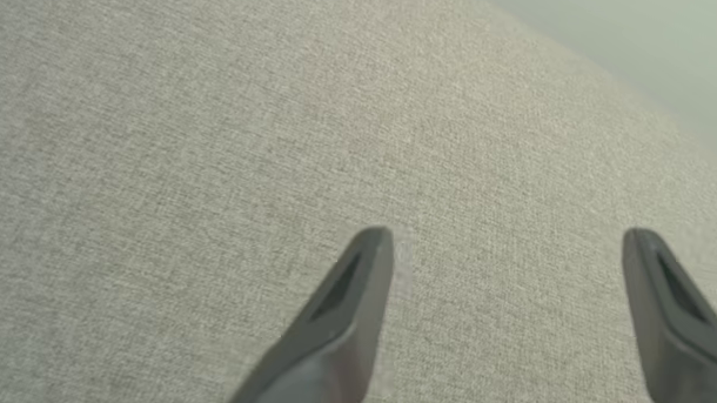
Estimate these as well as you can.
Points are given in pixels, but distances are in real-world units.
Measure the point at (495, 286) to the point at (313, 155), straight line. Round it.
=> Approx. 0.09 m.
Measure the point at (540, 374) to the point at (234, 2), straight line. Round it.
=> Approx. 0.21 m.
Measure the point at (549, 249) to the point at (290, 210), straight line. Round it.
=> Approx. 0.11 m.
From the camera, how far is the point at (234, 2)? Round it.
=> Approx. 0.27 m.
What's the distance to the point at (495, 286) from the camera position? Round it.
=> Approx. 0.22 m.
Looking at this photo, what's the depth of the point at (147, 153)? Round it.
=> Approx. 0.21 m.
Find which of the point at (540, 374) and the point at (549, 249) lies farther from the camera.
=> The point at (549, 249).
